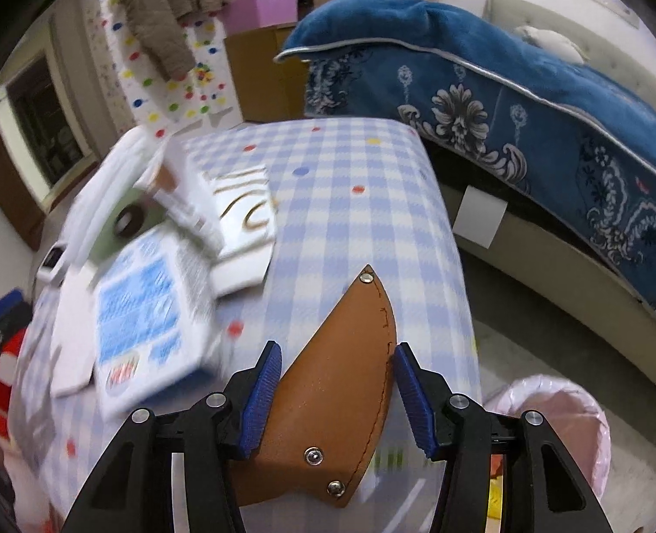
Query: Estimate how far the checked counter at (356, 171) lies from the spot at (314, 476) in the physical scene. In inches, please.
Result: 8.9 in
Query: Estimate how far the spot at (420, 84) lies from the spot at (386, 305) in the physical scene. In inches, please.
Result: 14.6 in
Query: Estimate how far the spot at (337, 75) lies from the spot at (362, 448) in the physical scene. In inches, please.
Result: 20.8 in
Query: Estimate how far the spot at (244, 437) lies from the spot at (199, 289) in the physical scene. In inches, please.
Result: 3.2 in
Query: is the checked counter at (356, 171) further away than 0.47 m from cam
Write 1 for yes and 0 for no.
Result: 0
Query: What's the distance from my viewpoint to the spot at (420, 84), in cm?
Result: 32.3 cm
